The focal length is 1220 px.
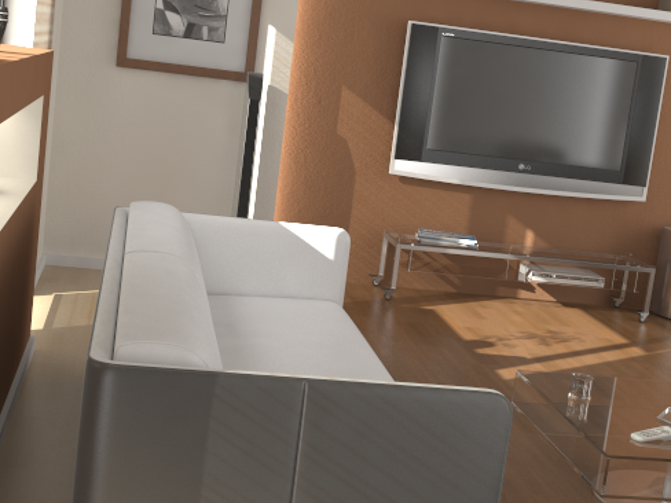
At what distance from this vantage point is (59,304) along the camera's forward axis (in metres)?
5.80

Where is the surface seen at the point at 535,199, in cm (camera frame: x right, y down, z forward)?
(121, -31, 730)

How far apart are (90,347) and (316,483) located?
56cm

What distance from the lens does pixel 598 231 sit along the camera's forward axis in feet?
24.3

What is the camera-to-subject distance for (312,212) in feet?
23.3

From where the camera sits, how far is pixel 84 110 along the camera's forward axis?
658 centimetres

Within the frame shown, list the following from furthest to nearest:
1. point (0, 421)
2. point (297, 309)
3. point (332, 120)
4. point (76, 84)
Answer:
point (332, 120) → point (76, 84) → point (297, 309) → point (0, 421)

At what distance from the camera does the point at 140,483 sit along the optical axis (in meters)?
2.53

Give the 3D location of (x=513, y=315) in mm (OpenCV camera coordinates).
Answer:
(1004, 360, 6835)

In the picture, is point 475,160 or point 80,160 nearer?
point 80,160

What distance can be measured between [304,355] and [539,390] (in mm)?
826

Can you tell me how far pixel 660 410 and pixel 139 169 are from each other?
11.7 feet

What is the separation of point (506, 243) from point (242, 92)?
1.80 metres

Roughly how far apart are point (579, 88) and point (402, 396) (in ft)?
16.0

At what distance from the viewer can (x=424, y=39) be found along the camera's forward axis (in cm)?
694

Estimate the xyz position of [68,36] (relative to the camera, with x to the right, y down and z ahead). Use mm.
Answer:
(-1408, -1135, 6499)

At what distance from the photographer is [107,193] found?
668 centimetres

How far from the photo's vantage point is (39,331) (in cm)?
526

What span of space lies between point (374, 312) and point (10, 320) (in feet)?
9.13

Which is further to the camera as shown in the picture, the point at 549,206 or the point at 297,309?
the point at 549,206

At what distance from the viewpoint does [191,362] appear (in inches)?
101

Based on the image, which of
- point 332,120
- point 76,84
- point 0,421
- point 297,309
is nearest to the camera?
point 0,421

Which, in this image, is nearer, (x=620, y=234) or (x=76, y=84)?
(x=76, y=84)
